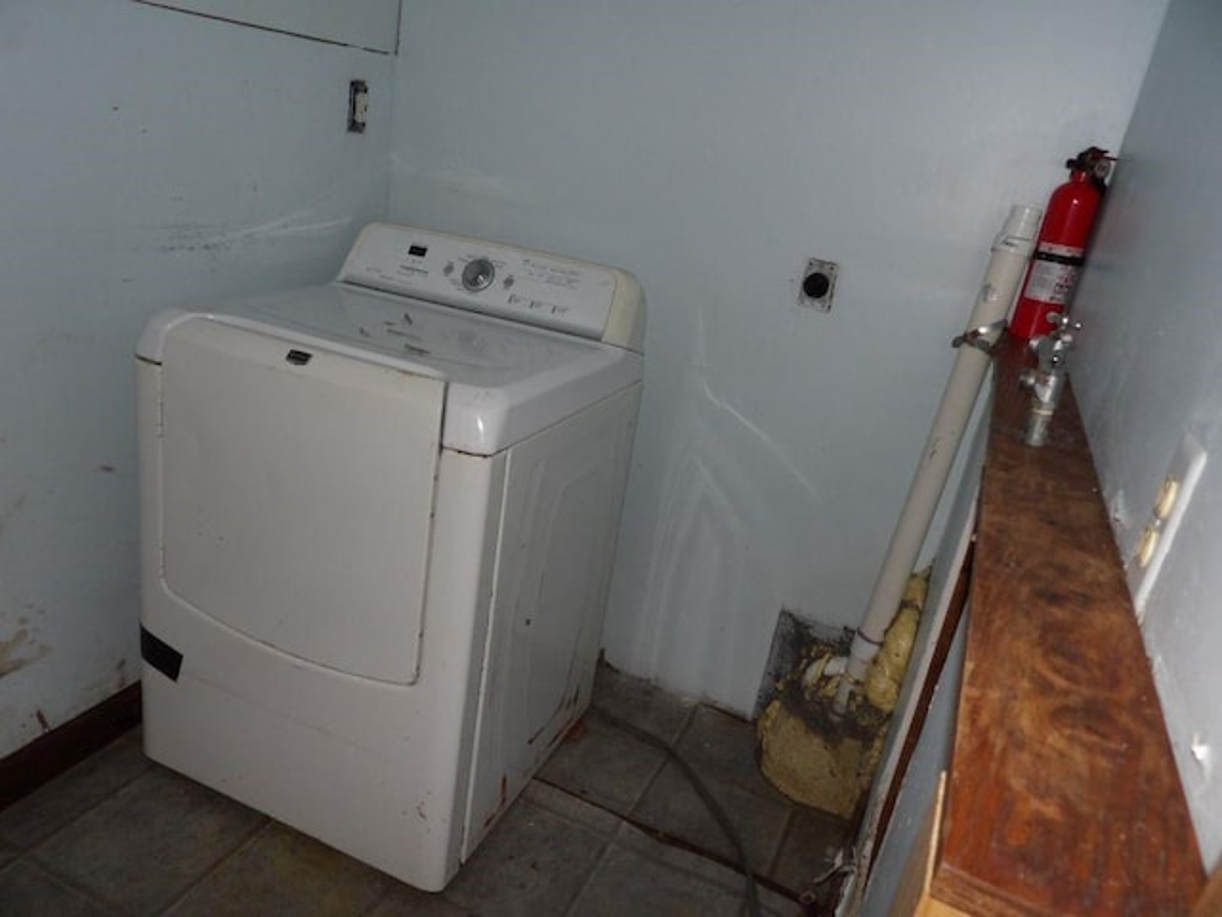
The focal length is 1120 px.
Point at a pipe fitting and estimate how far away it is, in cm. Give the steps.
Pixel: (1049, 377)
Edge pixels: (1032, 444), (1064, 316)
Apparent size = sqrt((1064 - 1032)**2 + (444 - 316)**2) = 132 px
Real size ~ 20.3 cm
Depth = focal length * real size / apparent size = 1120 * 20.3 / 132 = 172.2 cm
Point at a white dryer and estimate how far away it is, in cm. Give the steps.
Pixel: (384, 533)
Edge pixels: (310, 831), (464, 241)
Apparent size = sqrt((464 - 310)**2 + (831 - 241)**2) = 610 px
Real size ~ 116.4 cm
Depth = focal length * real size / apparent size = 1120 * 116.4 / 610 = 213.7 cm
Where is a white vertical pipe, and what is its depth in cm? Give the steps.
Pixel: (942, 436)
Edge pixels: (842, 711), (1030, 207)
Apparent size = sqrt((1030 - 842)**2 + (711 - 207)**2) = 538 px
Real size ~ 111.1 cm
Depth = focal length * real size / apparent size = 1120 * 111.1 / 538 = 231.3 cm
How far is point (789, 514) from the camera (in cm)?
268.0
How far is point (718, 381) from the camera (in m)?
2.65
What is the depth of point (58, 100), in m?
2.02
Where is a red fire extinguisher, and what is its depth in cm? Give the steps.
Pixel: (1062, 245)
Edge pixels: (1028, 337), (1098, 148)
Apparent size = sqrt((1098 - 1028)**2 + (337 - 148)**2) = 202 px
Real size ~ 39.0 cm
Depth = focal length * real size / apparent size = 1120 * 39.0 / 202 = 216.2 cm
